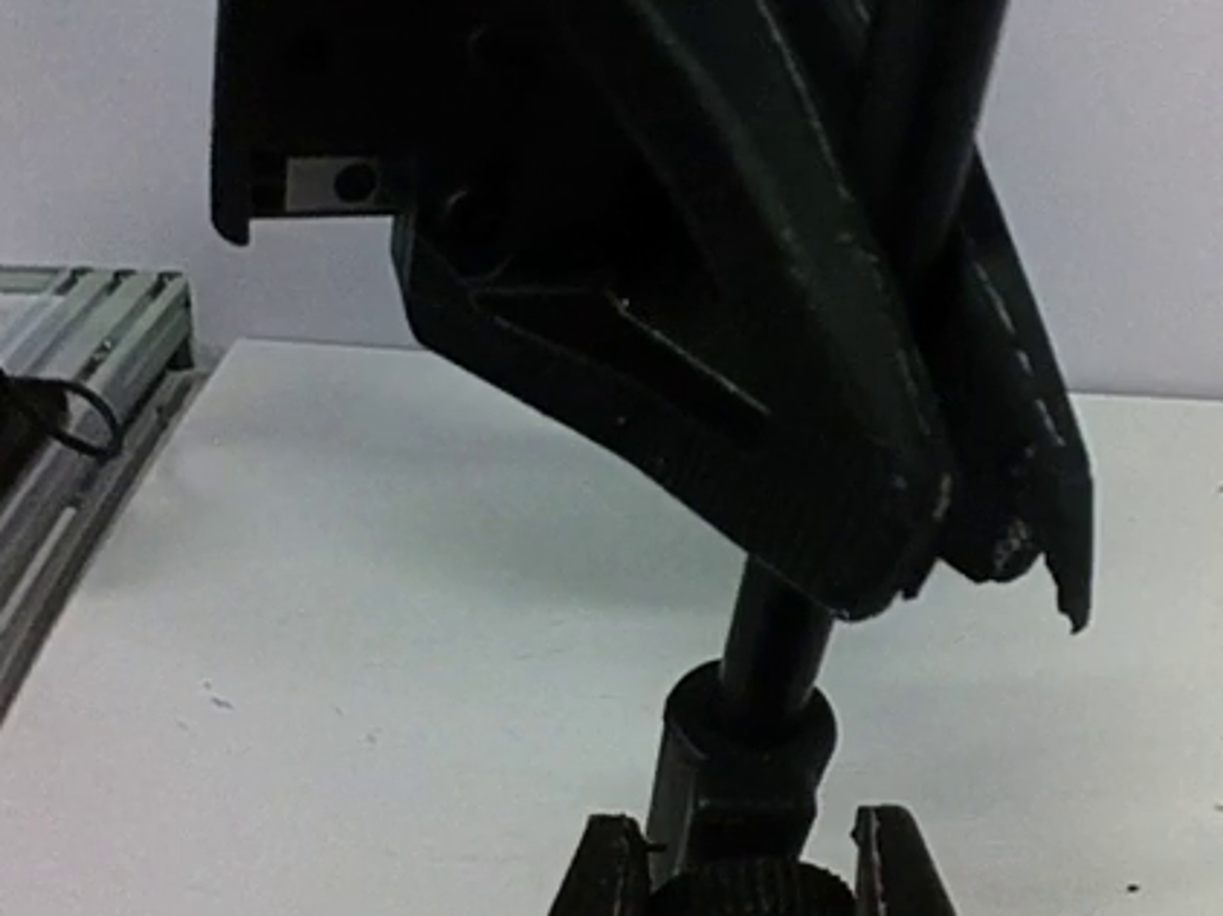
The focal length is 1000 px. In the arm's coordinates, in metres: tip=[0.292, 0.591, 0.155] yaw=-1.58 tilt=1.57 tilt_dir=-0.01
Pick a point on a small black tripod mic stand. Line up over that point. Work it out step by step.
Small black tripod mic stand: at (772, 688)
Where the gripper would land: (753, 863)
Offset right in the image ≈ 0.000 m
Offset up in the image ≈ 0.010 m
Image right, in the arm's axes = (cos(yaw), sin(yaw)) = (cos(-1.58), sin(-1.58)) = (-0.009, -1.000)
Image up, in the arm's axes = (-sin(yaw), cos(yaw)) = (1.000, -0.009)
Move = offset right · image right + offset up · image up = 0.000 · (-0.009, -1.000) + 0.010 · (1.000, -0.009) = (0.010, 0.000) m
New position = tip + move = (0.292, 0.591) + (0.010, 0.000) = (0.302, 0.591) m
Length of the move = √(0.010² + 0.000²) = 0.010 m
Lined up before the move (within 0.02 m)? 0.010 < 0.02, so yes
